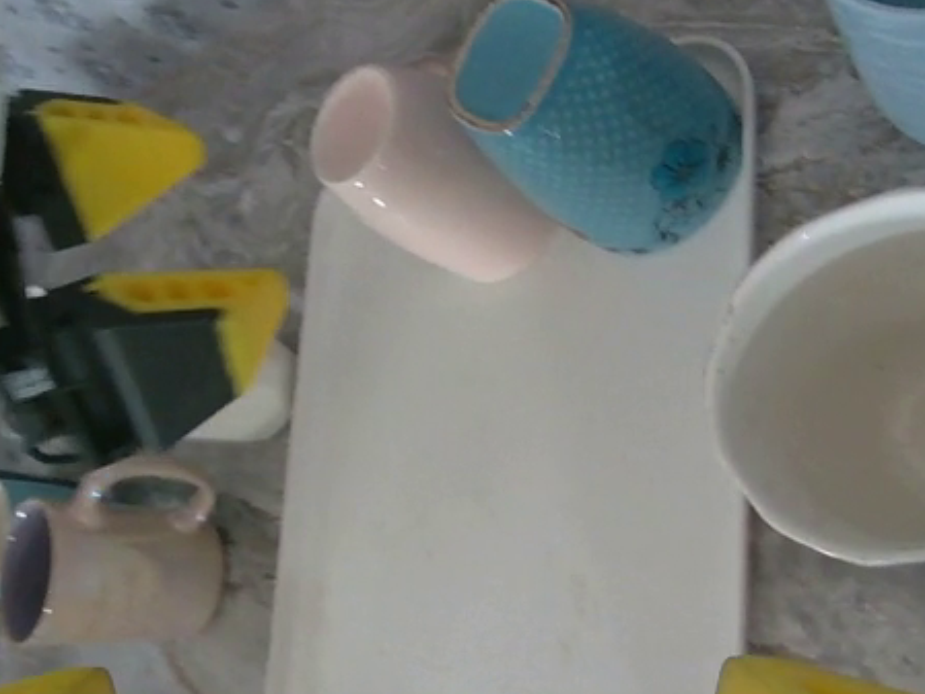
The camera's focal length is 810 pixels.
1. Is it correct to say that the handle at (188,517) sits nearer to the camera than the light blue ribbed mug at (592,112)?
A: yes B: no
B
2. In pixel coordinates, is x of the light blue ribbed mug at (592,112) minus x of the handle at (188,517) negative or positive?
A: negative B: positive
B
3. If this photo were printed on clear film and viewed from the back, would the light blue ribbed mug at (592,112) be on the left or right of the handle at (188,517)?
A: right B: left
B
